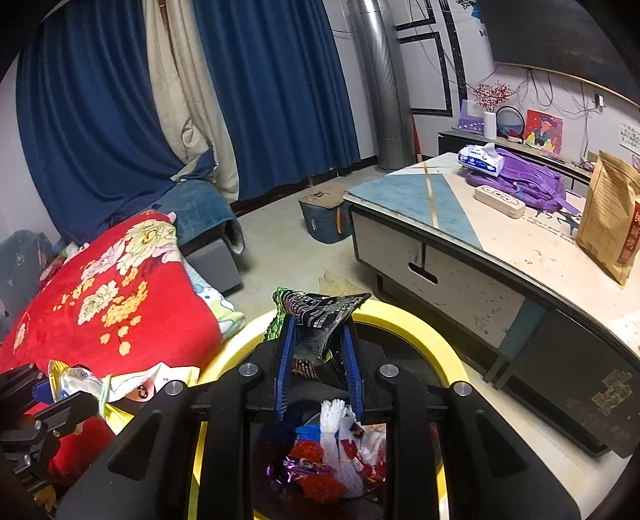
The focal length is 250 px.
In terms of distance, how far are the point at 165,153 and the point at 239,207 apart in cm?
78.3

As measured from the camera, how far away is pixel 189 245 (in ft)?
3.150

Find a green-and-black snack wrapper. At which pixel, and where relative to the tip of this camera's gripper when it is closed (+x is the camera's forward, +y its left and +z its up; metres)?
(320, 316), offset (-0.018, 0.000, 0.012)

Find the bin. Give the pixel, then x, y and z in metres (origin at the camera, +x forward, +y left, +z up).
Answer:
(332, 452), at (0.302, -0.023, -0.300)

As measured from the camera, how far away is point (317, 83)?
166.4 centimetres

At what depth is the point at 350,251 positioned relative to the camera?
1251 millimetres

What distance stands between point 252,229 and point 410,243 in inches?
51.35

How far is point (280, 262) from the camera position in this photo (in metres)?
1.305

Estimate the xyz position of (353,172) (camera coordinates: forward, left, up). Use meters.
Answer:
(2.234, -0.342, 0.865)

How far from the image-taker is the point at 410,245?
0.625 m

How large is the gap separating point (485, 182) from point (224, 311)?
0.785 m

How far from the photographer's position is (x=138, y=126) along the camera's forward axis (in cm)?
115.1

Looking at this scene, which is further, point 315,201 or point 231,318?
point 315,201

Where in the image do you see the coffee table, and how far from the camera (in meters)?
(500,244), 0.422 meters

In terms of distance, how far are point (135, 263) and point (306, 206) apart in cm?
104.7

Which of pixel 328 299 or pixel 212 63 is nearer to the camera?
pixel 328 299

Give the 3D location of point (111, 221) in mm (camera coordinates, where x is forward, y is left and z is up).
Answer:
(1151, 1343, 268)

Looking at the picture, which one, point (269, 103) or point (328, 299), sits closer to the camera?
point (328, 299)

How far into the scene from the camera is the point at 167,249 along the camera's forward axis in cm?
33.3

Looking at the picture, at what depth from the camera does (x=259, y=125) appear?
1629mm
